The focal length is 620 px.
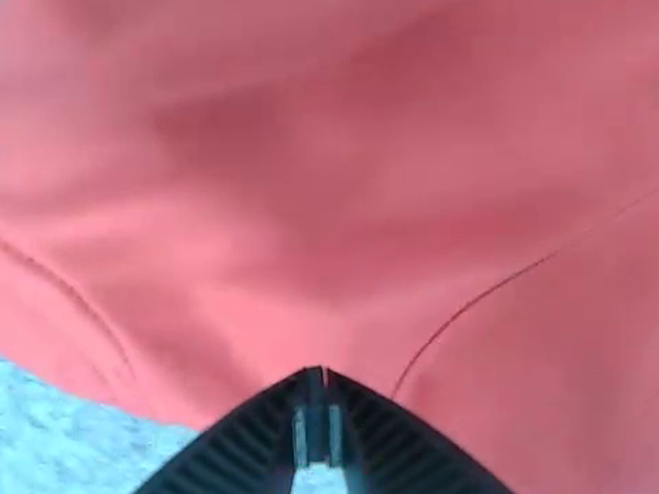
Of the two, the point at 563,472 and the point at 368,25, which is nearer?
the point at 368,25

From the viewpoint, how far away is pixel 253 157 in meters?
0.142

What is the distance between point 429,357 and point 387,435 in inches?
2.42

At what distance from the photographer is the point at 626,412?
180 mm

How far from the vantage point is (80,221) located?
14.7cm

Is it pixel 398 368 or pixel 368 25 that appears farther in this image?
pixel 398 368

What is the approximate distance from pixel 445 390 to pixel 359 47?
9.2 cm

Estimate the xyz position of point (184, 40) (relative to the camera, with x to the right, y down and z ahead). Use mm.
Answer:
(-29, -42, 131)

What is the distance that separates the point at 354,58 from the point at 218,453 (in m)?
0.085

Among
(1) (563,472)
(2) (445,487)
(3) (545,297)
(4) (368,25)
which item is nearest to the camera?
(2) (445,487)

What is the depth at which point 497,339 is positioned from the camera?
0.162 m

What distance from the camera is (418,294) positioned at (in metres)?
0.156

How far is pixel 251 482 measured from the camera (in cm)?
9.6

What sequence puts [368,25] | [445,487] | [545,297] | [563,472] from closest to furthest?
[445,487] → [368,25] → [545,297] → [563,472]

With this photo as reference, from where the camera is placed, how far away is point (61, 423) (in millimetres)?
177

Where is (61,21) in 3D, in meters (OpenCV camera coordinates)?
(-0.055, -0.046, 0.134)

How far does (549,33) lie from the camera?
0.137 meters

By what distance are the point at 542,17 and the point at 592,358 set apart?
0.092 m

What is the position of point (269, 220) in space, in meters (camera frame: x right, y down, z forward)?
(-0.014, -0.006, 0.148)

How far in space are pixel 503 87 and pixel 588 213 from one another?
0.038 meters

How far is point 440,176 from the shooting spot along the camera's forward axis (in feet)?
0.475
